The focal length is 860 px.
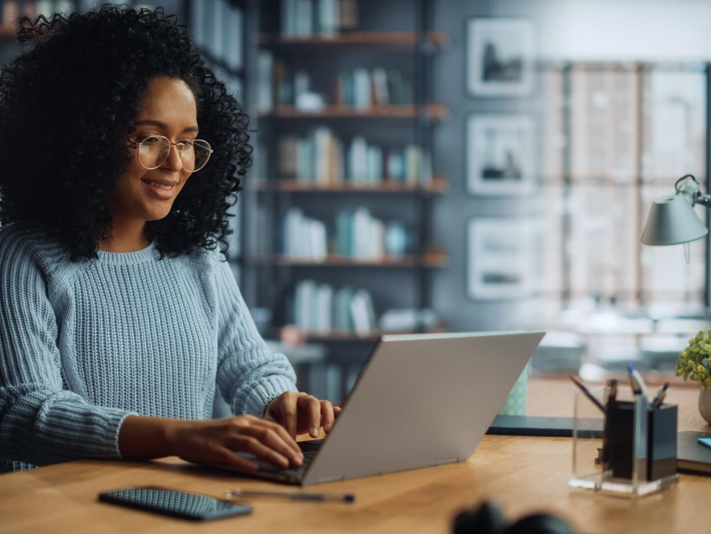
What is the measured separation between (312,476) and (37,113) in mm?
875

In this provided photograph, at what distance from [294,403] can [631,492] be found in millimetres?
524

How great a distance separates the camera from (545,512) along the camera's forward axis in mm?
692

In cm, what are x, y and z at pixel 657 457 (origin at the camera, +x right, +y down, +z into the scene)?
(36, 23, 106)

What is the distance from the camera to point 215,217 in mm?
1753

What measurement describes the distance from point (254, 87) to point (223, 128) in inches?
143

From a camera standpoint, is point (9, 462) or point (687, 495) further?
point (9, 462)

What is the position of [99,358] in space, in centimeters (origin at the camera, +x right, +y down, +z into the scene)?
(-43, 15, 143)

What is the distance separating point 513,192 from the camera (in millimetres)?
5488

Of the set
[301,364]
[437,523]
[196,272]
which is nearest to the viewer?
[437,523]

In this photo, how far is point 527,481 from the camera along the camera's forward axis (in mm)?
1096

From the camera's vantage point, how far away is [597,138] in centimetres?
587

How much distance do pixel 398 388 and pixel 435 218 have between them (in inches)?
180

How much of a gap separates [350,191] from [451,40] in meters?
1.16

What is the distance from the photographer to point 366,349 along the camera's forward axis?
5341 millimetres

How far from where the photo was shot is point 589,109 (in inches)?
231

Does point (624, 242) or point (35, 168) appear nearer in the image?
point (35, 168)

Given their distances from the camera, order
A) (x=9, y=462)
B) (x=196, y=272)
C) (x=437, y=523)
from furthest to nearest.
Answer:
(x=196, y=272) → (x=9, y=462) → (x=437, y=523)

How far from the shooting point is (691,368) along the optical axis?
1.58 metres

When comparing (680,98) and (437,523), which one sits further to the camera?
(680,98)

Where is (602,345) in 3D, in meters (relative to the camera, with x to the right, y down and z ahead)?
(1.58, 0.50, 5.60)

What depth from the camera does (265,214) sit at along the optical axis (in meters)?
5.32

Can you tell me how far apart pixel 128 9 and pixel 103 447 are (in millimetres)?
838
